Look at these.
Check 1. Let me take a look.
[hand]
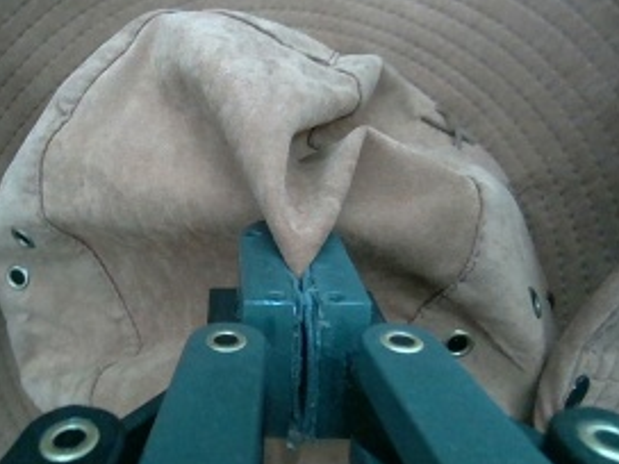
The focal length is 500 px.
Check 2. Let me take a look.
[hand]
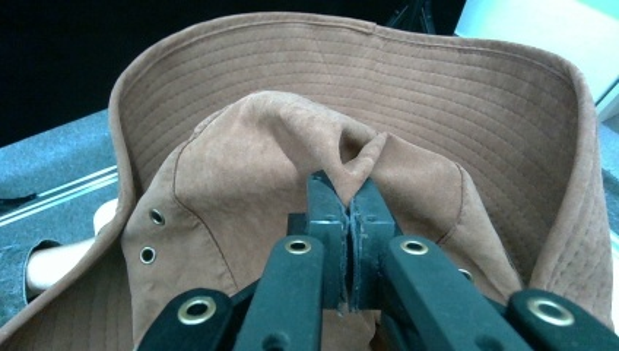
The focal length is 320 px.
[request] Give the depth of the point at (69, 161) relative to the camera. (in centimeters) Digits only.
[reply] 129.6
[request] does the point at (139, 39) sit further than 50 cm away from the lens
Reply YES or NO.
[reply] YES
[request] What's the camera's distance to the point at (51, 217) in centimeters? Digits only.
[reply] 114.2
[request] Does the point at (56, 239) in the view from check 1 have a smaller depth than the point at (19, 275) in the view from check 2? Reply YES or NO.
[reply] YES
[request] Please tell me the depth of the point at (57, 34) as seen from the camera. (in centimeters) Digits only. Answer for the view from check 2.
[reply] 101.7
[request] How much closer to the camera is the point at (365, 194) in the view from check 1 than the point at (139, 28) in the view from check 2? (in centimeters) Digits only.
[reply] 98.8
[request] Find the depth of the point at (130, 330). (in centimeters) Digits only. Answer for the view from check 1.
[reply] 13.5
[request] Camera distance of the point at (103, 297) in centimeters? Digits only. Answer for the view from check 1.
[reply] 13.1
